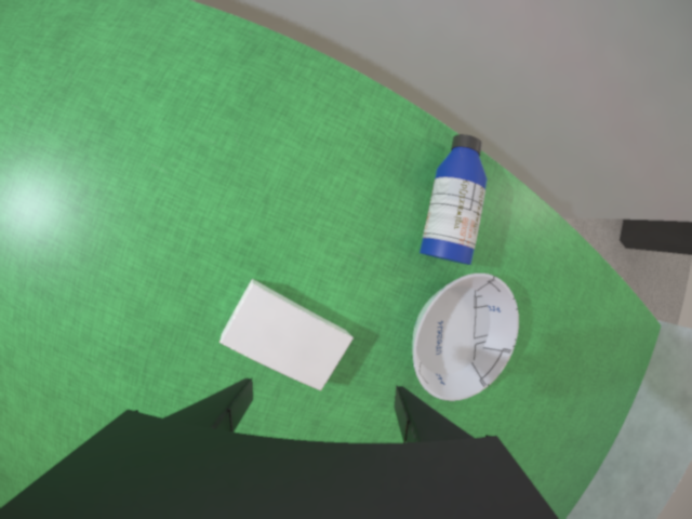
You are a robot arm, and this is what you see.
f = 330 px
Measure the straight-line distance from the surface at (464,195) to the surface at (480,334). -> 17.0 centimetres
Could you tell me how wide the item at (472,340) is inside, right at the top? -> 13.2 centimetres
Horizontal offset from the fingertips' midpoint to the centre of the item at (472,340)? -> 18.0 centimetres
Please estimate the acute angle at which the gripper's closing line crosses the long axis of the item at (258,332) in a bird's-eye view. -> 30 degrees
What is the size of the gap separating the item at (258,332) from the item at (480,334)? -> 5.7 centimetres
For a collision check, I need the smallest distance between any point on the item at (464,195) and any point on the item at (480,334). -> 0.9 centimetres
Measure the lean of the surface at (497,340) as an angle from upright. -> 28 degrees
